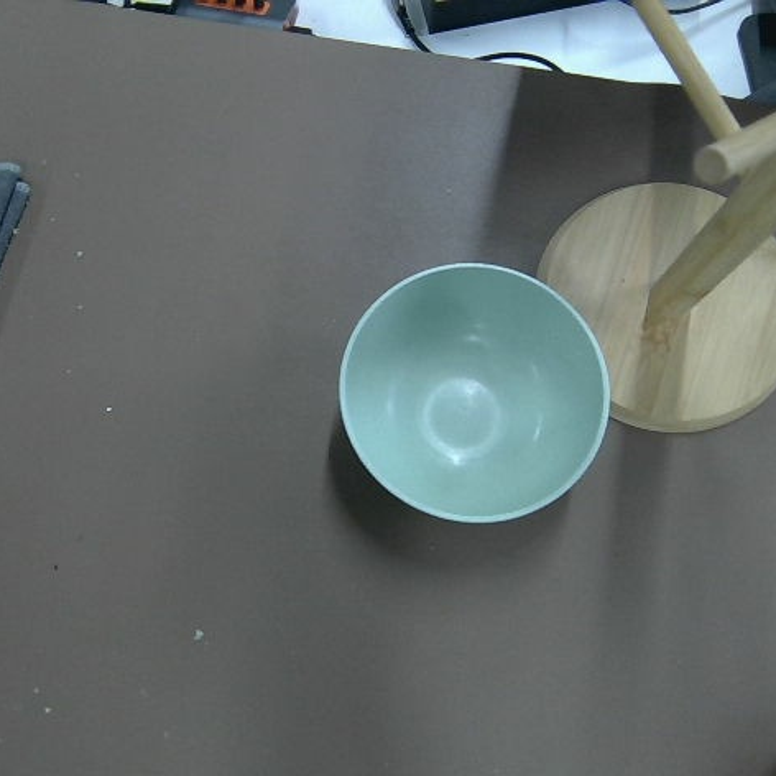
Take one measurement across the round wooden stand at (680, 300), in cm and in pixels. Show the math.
True span: about 14.8 cm
Opposite edges: (622, 189), (741, 414)
Span in the image = sqrt((741 - 622)^2 + (414 - 189)^2) = 255 px
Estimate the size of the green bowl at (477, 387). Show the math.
True span: about 13.4 cm
Opposite edges: (380, 299), (568, 487)
Span in the image = sqrt((568 - 380)^2 + (487 - 299)^2) = 266 px
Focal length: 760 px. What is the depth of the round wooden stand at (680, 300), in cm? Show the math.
Distance = focal length * true span / span in the image = 760 * 14.8 / 255 = 44.1 cm
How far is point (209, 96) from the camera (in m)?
0.497
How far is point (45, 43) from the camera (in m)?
0.512
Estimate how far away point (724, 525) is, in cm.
41.6
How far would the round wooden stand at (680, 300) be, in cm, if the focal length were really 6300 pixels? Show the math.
Distance = focal length * true span / span in the image = 6300 * 14.8 / 255 = 365.6 cm
